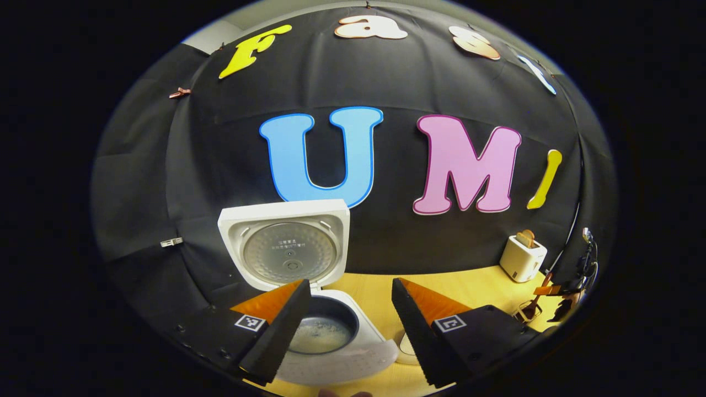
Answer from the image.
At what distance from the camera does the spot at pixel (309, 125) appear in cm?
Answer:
Approx. 40.6 cm
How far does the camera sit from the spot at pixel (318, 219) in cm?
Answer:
Approx. 30.5 cm
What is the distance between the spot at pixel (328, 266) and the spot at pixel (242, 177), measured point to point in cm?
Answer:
Approx. 40.5 cm
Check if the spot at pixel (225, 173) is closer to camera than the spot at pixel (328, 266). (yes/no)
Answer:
No
